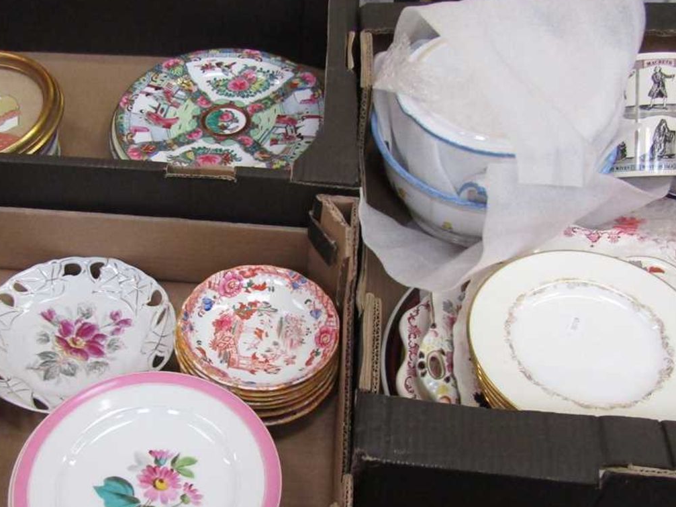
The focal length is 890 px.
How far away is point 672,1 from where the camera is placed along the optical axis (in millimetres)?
1357

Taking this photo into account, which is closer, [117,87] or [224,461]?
[224,461]

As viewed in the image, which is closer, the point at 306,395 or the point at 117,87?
the point at 306,395

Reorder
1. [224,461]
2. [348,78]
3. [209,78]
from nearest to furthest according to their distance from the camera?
1. [224,461]
2. [348,78]
3. [209,78]

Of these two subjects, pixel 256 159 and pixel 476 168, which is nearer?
pixel 476 168

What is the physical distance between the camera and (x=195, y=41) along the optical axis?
1.38m

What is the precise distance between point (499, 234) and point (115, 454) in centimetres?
47

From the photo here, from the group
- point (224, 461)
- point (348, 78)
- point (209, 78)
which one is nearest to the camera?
point (224, 461)

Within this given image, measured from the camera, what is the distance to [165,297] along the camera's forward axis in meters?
1.07

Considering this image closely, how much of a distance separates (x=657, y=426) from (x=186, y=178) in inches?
21.3

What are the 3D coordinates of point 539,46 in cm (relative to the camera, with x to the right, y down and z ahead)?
(22, -23, 107)

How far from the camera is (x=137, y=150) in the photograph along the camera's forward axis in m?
1.18

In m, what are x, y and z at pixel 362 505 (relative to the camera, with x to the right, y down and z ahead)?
(0.02, 0.22, 0.78)

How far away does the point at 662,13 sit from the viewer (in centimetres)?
119

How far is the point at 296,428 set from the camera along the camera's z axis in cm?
99

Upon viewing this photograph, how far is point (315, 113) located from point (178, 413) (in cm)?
53

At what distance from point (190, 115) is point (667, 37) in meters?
0.62

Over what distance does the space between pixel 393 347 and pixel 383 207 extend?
21 cm

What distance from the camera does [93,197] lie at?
1.03m

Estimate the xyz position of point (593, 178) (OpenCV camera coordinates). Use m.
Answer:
(0.27, -0.08, 1.02)

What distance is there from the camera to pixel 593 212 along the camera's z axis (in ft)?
3.44

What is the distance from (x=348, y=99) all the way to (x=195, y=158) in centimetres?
24

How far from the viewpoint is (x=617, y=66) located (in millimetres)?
1070
